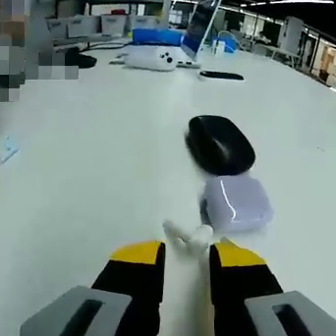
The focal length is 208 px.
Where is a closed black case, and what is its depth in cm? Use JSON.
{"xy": [220, 142], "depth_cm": 19.6}
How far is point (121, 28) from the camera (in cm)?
182.0
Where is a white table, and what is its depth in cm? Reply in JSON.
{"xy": [81, 200], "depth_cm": 14.2}
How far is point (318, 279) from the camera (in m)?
0.106
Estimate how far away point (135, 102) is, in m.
0.306
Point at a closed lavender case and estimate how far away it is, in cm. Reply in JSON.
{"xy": [237, 200], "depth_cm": 14.1}
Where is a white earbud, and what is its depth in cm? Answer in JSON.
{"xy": [195, 241], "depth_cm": 12.1}
